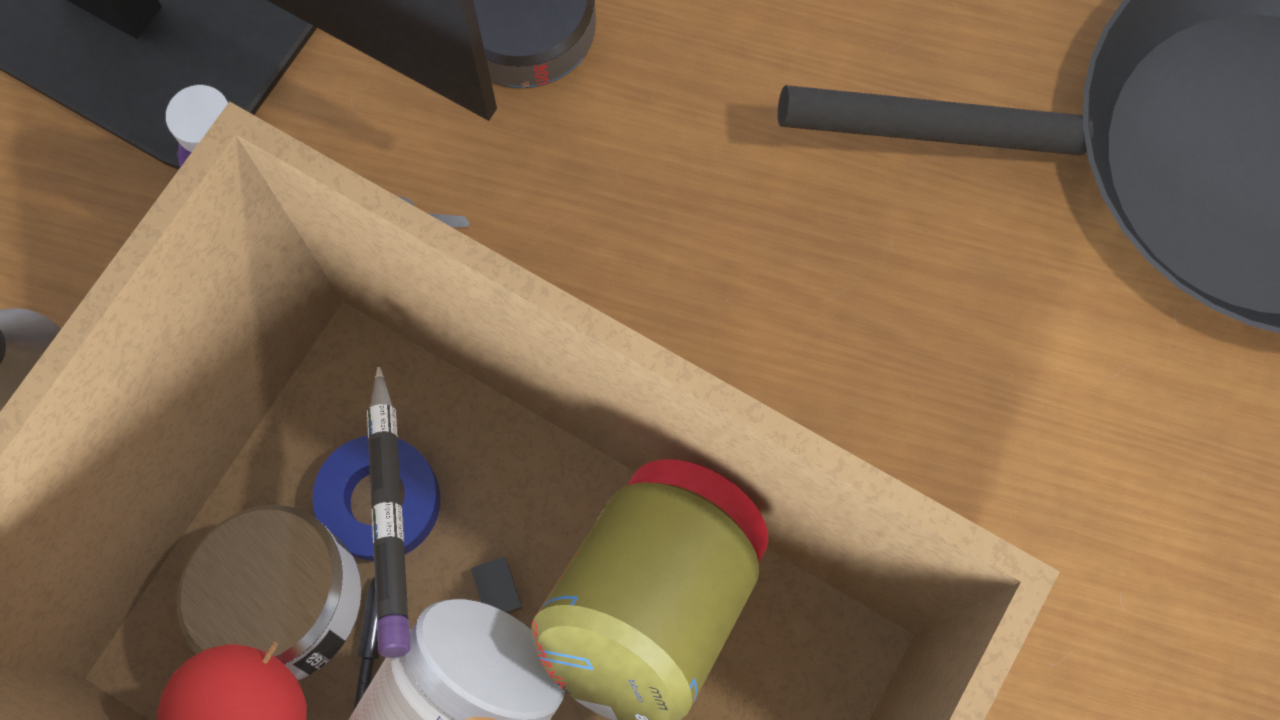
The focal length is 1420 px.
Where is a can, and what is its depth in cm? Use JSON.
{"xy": [271, 588], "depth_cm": 68.8}
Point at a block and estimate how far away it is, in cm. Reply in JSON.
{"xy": [497, 585], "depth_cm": 73.7}
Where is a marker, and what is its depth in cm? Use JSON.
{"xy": [387, 525], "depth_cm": 62.7}
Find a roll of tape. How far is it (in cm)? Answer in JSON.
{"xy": [351, 472], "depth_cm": 74.5}
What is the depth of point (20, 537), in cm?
59.4
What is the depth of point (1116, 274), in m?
0.798
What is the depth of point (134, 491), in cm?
67.2
